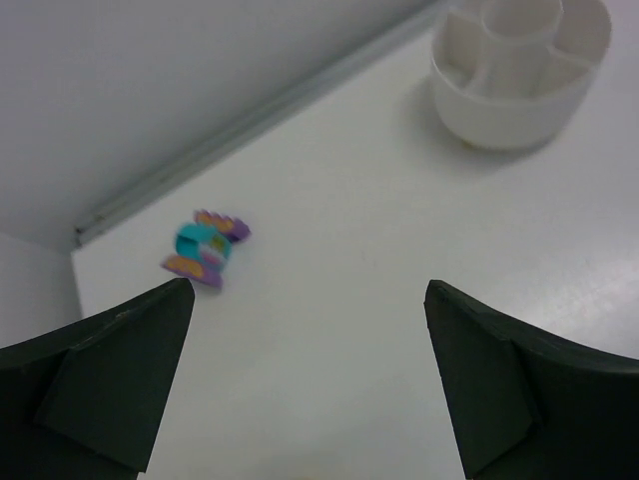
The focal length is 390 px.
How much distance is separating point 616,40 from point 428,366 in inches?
15.77

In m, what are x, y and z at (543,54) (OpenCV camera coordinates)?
(0.192, -0.165, 0.335)

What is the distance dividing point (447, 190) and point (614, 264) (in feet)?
0.539

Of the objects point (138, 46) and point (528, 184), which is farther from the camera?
point (138, 46)

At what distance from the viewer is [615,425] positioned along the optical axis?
55 millimetres

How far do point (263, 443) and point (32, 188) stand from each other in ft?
1.471

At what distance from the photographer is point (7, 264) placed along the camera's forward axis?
1.740 feet

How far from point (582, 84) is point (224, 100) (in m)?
0.416

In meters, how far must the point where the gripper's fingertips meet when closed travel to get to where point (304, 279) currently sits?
0.279

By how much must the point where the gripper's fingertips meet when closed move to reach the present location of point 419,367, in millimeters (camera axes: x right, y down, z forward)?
(97, 98, 215)

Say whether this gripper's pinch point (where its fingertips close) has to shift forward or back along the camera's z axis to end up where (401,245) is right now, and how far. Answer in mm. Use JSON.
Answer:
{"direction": "forward", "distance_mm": 259}

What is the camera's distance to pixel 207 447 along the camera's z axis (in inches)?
15.57

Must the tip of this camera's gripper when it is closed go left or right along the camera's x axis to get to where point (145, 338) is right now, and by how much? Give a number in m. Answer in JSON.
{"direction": "left", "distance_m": 0.046}

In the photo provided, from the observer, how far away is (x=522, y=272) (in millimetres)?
366

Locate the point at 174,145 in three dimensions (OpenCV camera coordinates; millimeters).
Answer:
(-213, -143, 558)

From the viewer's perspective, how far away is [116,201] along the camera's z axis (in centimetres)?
57.6

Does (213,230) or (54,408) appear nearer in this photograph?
(54,408)

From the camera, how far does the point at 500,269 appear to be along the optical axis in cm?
37.2

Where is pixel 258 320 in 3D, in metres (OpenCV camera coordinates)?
(-0.070, 0.082, 0.427)

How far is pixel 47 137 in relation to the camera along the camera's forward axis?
1.545ft

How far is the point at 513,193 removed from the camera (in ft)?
1.290

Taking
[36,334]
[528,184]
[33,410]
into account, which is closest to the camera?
[33,410]

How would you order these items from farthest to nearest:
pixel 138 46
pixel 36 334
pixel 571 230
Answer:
pixel 36 334
pixel 138 46
pixel 571 230

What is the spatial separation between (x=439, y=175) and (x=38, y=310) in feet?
1.835

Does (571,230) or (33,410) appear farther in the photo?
(571,230)

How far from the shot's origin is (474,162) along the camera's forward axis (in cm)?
41.7

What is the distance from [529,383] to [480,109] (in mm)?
321
